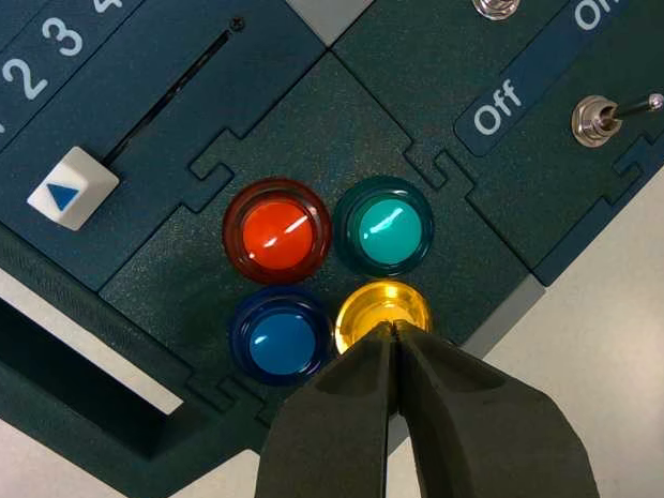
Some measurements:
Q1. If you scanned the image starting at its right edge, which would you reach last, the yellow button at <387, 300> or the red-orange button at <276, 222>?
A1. the red-orange button

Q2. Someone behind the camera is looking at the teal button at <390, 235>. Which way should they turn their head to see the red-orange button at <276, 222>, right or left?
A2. left

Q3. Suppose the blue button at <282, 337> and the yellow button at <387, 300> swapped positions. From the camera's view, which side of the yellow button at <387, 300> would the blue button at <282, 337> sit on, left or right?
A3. right

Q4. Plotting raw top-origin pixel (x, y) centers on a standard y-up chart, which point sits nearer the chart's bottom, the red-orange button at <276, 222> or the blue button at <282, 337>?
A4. the red-orange button

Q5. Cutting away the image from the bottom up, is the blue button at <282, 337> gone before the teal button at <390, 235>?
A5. yes

